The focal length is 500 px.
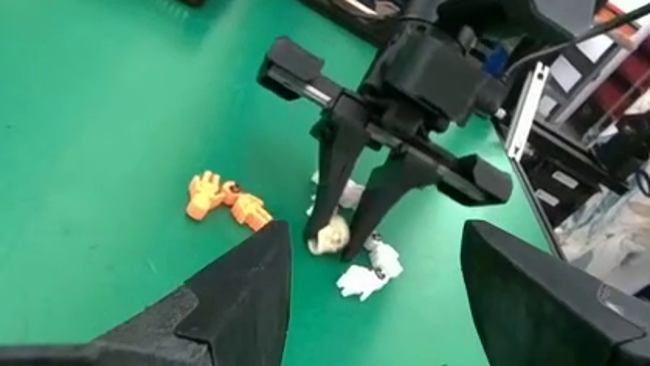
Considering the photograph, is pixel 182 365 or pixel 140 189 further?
pixel 140 189

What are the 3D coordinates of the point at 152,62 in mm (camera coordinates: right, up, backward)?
(-136, 95, -392)

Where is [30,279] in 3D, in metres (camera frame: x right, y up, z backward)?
(-0.126, -0.041, -0.217)

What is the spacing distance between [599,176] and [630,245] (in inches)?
51.85

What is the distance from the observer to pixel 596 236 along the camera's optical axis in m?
2.059

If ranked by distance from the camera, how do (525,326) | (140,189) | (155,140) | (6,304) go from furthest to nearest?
(155,140) > (140,189) > (6,304) > (525,326)

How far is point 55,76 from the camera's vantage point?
0.319 meters

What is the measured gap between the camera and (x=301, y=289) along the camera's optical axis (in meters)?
0.302

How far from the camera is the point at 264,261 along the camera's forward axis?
8.5 cm

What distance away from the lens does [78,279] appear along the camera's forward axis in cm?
22.9

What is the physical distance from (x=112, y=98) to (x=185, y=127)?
0.168ft

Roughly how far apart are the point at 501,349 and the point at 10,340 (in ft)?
0.619

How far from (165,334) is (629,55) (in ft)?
13.330

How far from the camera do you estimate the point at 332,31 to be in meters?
0.680

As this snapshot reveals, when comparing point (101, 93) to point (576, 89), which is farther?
point (576, 89)

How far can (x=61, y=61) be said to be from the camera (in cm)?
33.4

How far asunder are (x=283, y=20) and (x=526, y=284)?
58.4cm

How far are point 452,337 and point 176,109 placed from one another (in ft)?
0.827

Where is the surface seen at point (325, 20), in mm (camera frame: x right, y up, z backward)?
(0, 229, -698)

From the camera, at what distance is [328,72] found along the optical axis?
56.5cm

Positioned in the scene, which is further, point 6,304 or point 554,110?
point 554,110

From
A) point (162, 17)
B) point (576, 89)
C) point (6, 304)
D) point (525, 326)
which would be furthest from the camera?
point (576, 89)

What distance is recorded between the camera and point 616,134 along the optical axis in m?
0.799
